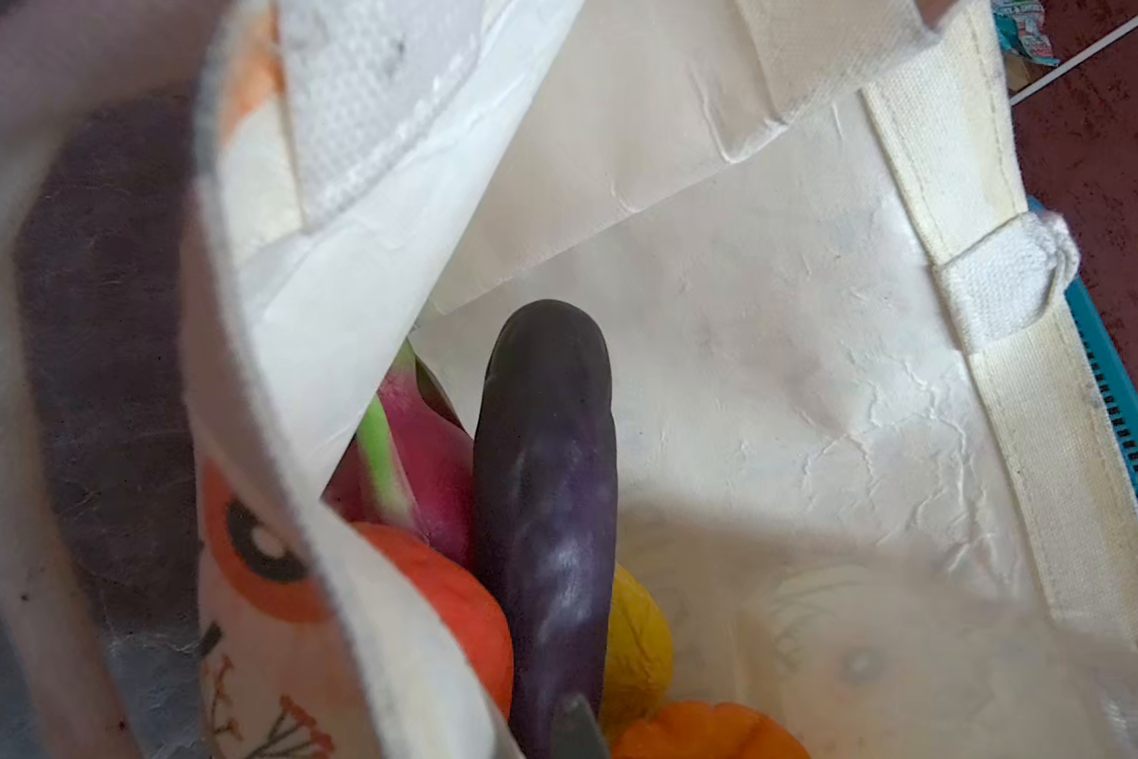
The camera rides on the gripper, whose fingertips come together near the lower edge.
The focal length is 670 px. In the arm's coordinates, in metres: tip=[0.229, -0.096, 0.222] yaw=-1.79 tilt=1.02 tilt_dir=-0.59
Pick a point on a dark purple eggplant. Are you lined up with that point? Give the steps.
Dark purple eggplant: pixel (546, 428)
Spot straight below the gripper: (214, 720)
Offset right in the picture ≈ 0.063 m
Offset up in the picture ≈ 0.080 m
Picture right, in the arm's axes = (cos(yaw), sin(yaw)) = (cos(-1.79), sin(-1.79)) = (-0.217, -0.976)
Picture up, in the arm's axes = (-sin(yaw), cos(yaw)) = (0.976, -0.217)
Move = offset right · picture right + offset up · picture up = 0.063 · (-0.217, -0.976) + 0.080 · (0.976, -0.217) = (0.064, -0.079) m
Goal = tip + move = (0.229, -0.096) + (0.064, -0.079) = (0.293, -0.175) m
Distance to move = √(0.064² + (-0.079)²) = 0.102 m
Lined up (within 0.02 m)? 0.102 ≥ 0.02, so no
